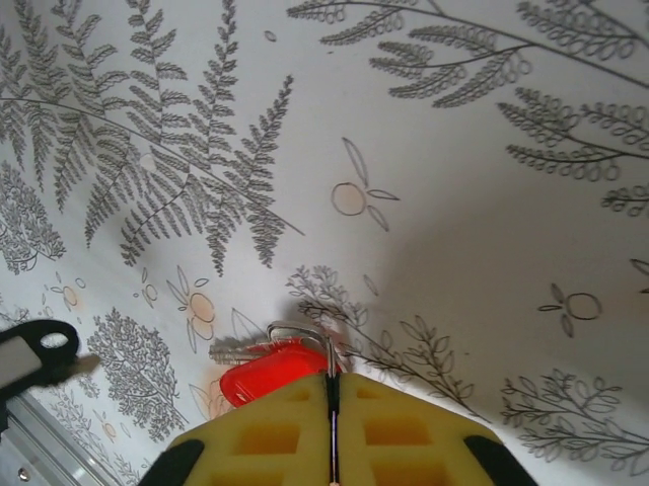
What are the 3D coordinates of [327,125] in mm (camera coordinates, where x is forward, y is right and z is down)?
(89, 0, -27)

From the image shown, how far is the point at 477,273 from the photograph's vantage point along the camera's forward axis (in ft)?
0.273

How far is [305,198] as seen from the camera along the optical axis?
98 mm

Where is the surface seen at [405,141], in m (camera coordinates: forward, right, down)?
(0.082, 0.016, -0.021)

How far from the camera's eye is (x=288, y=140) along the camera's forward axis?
0.095 m

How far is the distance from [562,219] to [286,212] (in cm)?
6.1

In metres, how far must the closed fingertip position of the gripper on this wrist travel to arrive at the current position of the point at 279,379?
0.026

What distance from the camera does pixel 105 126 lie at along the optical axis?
126 mm

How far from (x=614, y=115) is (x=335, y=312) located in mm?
72

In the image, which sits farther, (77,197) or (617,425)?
(77,197)

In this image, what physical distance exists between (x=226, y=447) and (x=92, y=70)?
118 mm

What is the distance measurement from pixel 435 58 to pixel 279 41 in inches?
1.41

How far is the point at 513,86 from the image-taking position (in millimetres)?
70

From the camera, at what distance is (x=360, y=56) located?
0.266ft

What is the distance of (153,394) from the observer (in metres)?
0.162

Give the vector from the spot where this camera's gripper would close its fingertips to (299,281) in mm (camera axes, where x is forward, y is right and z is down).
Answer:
(13, -9, -25)

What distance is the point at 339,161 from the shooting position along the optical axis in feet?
0.297

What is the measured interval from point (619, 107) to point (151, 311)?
0.146m

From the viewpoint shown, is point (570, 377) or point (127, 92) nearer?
point (570, 377)

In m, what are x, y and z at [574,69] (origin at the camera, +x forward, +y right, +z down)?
(0.065, 0.041, -0.029)

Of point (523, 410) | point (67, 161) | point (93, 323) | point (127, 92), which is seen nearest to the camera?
point (523, 410)

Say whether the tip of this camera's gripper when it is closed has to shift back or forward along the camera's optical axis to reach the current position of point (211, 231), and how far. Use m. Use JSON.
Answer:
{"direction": "forward", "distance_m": 0.024}

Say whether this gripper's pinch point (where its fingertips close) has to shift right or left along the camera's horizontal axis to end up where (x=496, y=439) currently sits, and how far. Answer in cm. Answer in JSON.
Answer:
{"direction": "right", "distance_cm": 2.6}

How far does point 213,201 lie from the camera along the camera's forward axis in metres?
0.113

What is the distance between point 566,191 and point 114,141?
12.7cm

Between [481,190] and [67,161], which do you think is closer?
[481,190]

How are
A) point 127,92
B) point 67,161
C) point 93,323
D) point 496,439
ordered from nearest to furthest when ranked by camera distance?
point 496,439 → point 127,92 → point 67,161 → point 93,323
